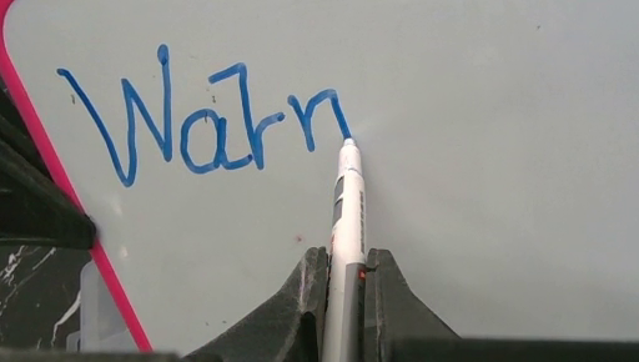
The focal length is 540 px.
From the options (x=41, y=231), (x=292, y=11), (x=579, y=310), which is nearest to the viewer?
(x=292, y=11)

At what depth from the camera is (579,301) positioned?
0.206 meters

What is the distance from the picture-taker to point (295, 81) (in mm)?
196

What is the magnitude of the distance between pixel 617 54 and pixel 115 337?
1.104ft

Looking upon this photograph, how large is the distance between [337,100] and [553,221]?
0.302ft

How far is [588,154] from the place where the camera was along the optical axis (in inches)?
7.23

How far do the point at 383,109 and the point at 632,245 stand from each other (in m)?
0.107

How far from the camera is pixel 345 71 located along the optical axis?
191 mm

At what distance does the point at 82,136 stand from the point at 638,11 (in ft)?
0.673

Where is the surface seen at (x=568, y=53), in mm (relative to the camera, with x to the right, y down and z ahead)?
(83, -43, 174)

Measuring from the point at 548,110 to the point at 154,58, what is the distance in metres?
0.142

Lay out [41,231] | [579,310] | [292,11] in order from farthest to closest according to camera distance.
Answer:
1. [41,231]
2. [579,310]
3. [292,11]

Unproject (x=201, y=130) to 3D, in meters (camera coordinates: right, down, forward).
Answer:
(-0.044, -0.019, 0.210)

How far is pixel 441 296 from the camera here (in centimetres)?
21.9

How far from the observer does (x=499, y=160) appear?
191 millimetres

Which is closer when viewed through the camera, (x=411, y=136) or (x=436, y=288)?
(x=411, y=136)

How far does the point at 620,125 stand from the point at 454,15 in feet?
0.228

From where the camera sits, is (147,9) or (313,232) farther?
(313,232)

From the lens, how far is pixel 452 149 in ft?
0.633

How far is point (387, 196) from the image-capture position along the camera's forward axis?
205 mm

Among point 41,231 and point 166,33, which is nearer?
point 166,33

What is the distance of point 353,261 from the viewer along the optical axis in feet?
0.429

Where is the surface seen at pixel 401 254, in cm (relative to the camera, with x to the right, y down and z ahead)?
(3.3, 2.9, 21.4)
